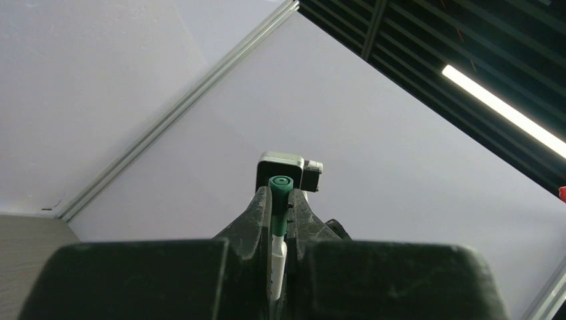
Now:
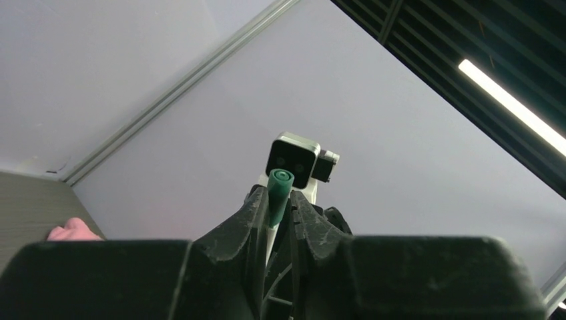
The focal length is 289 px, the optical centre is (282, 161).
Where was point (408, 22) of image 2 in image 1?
[390, 33]
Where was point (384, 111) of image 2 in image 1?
[372, 123]
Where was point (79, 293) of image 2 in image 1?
on the gripper
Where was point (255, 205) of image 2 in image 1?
on the gripper
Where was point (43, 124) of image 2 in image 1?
[36, 163]
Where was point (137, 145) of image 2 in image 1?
[131, 175]
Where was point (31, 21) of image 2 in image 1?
[21, 66]
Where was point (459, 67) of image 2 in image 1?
[443, 72]
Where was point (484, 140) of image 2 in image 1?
[471, 144]
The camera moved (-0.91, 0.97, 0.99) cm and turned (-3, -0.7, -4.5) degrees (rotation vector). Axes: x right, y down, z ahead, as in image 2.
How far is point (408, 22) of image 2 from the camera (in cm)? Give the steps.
Match in image 1: (390, 33)
Lens distortion: small
Without the rotation = (390, 33) rotated by (3, 0.7, 4.5) degrees = (407, 23)
Shift in x = 407 - 408 = -1 px, too small to triangulate
Depth ~ 234.5 cm
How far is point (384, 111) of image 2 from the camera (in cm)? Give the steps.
Match in image 1: (372, 123)
Lens distortion: small
Without the rotation = (372, 123) rotated by (3, 0.7, 4.5) degrees = (380, 115)
Shift in x = 380 - 384 = -4 px, too small to triangulate
Depth ~ 78.2 cm
